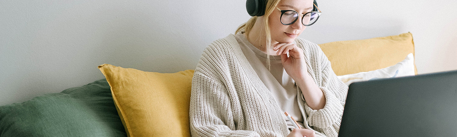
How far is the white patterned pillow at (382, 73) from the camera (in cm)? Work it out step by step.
Endpoints: (339, 79), (414, 56)
Actual span ≈ 38.2 cm
Span in the image = √((414 - 339)² + (79 - 56)²) = 78 px
Focal length ≈ 320 px
Distance = focal length · actual span / span in the image = 320 · 38.2 / 78 = 156.7 cm
